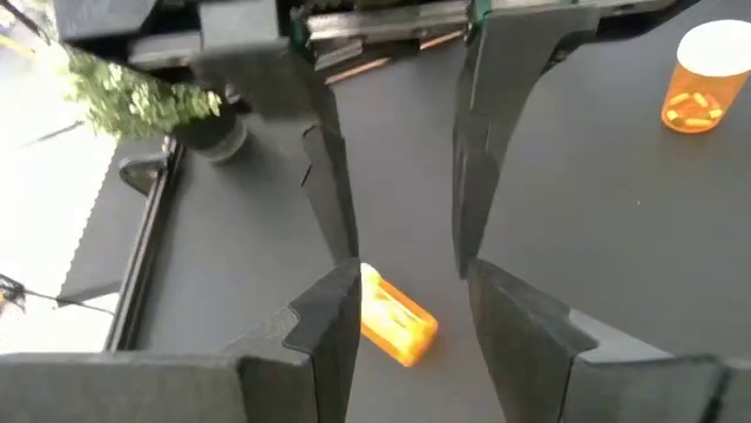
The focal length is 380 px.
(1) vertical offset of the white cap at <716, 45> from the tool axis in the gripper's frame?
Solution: up by 7.6 centimeters
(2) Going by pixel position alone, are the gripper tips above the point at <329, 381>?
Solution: yes
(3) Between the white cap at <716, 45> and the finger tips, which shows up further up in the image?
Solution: the white cap at <716, 45>
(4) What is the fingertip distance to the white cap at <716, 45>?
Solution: 29.1 centimeters
